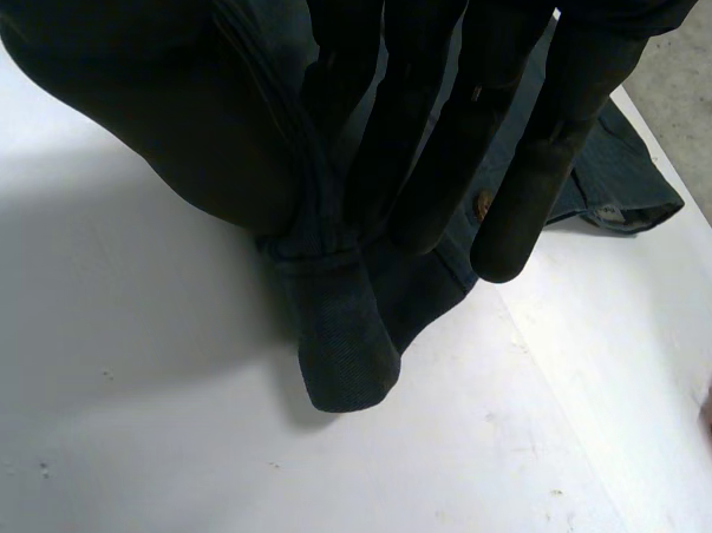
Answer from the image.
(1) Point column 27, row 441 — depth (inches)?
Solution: Roughly 3.8 in
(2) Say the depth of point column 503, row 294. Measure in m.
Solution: Roughly 0.225 m
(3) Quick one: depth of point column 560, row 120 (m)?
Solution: Roughly 0.115 m
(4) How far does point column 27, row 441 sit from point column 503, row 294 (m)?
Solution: Roughly 0.192 m
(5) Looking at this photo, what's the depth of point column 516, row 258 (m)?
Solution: Roughly 0.122 m
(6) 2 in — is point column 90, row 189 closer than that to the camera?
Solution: Nope
